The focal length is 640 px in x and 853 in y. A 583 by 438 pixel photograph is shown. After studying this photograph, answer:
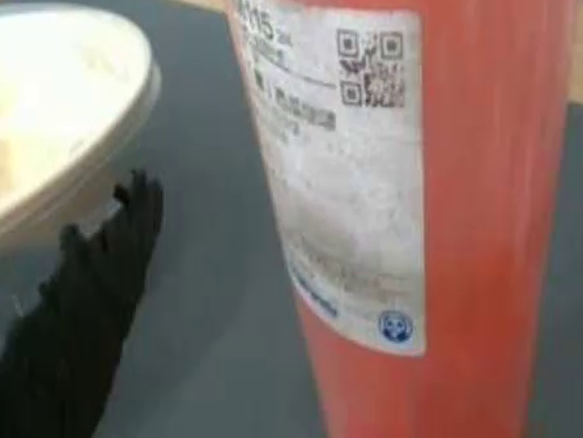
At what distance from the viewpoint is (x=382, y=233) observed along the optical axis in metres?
0.11

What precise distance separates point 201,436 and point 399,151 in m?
0.12

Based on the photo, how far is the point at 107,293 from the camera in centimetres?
10.8

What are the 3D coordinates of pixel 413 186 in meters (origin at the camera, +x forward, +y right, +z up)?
(0.108, 0.021, 0.004)

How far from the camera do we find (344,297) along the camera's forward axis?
0.13 meters

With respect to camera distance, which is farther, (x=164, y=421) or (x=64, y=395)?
(x=164, y=421)

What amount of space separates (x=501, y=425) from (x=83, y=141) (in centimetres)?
15.9

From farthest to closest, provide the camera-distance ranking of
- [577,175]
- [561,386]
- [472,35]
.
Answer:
[577,175], [561,386], [472,35]

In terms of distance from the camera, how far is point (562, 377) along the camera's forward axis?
0.18 metres

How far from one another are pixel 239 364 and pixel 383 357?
8.5 cm

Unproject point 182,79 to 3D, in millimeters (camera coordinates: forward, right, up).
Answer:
(330, -54, 53)

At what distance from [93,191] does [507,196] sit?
6.77 inches

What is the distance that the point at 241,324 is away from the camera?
21.7cm

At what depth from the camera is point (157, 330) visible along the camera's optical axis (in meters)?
0.22

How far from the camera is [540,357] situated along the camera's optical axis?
0.19m

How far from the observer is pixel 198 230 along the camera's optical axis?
0.25m

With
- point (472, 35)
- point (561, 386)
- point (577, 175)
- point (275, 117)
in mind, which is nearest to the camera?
point (472, 35)

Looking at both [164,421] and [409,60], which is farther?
[164,421]

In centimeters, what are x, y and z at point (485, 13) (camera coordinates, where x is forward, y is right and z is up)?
(9.3, 2.9, 2.3)

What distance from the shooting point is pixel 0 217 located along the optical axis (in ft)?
0.71

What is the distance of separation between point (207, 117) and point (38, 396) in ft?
0.71
